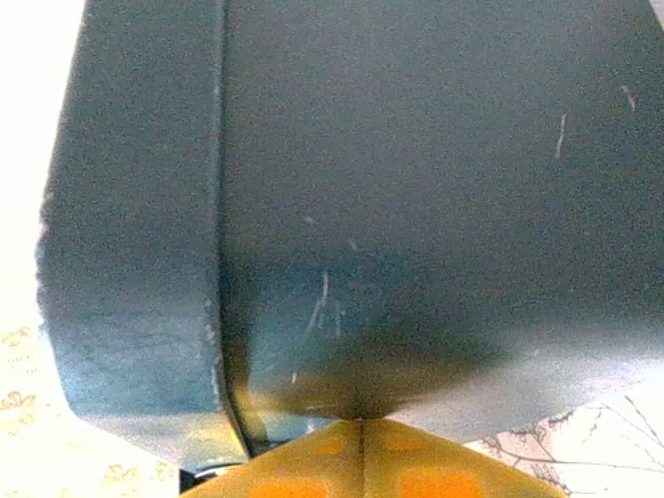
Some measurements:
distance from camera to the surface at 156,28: 62 mm
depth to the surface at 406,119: 62 mm
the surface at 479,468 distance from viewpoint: 71 mm
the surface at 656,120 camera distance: 66 mm
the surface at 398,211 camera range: 58 mm
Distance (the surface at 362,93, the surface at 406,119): 6 mm
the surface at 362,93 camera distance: 63 mm
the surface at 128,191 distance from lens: 53 mm
